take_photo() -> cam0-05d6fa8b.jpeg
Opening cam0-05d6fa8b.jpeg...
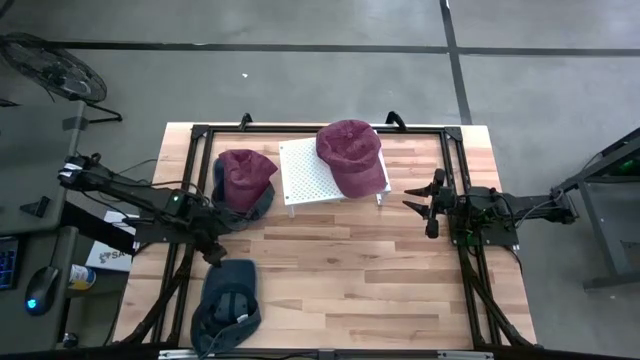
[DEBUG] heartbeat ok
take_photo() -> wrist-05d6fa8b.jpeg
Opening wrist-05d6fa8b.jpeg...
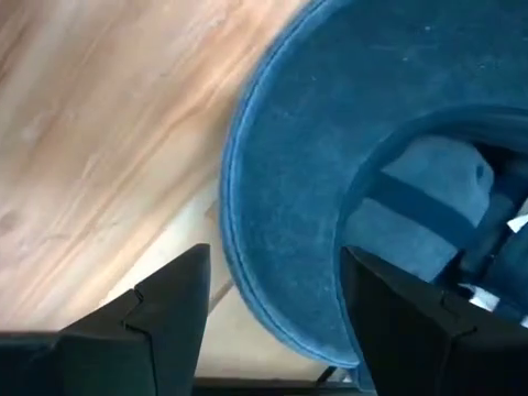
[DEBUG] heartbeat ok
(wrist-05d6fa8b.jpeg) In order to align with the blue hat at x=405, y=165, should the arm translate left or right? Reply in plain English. Right, that's it.
